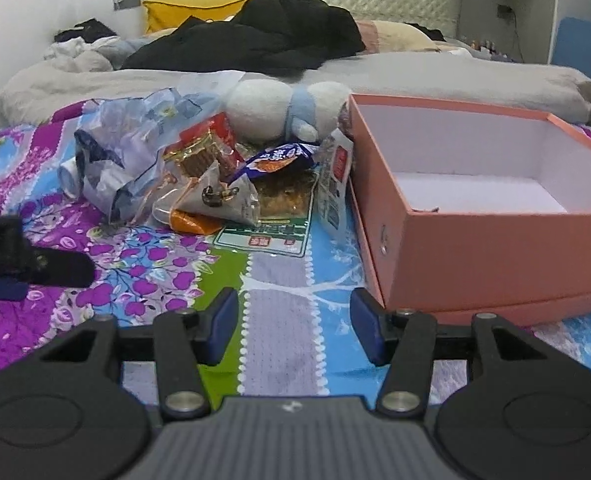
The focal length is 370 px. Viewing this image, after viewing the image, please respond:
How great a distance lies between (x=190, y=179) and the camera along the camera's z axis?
0.447 meters

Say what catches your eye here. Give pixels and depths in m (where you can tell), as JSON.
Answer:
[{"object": "crumpled clear plastic bag", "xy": [125, 149]}, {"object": "open pink box", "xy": [502, 218], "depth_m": 0.215}]

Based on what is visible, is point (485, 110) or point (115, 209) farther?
point (485, 110)

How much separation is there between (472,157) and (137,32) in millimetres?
2057

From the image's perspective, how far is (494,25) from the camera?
1.760 metres

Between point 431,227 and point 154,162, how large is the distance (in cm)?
39.4

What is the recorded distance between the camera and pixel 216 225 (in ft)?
1.371

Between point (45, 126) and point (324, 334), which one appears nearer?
point (324, 334)

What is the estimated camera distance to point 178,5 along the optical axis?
5.003ft

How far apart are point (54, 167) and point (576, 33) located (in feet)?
7.172

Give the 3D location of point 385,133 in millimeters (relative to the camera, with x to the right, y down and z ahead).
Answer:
(127, -148, 491)

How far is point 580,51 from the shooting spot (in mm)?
1252

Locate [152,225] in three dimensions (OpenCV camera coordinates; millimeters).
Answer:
(-173, -16, 421)

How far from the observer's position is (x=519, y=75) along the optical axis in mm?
844

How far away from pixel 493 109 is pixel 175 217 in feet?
1.522

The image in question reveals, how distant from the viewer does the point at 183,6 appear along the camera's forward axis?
1531 mm

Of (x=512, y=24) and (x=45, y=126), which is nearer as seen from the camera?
(x=45, y=126)

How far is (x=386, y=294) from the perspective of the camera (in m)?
0.265
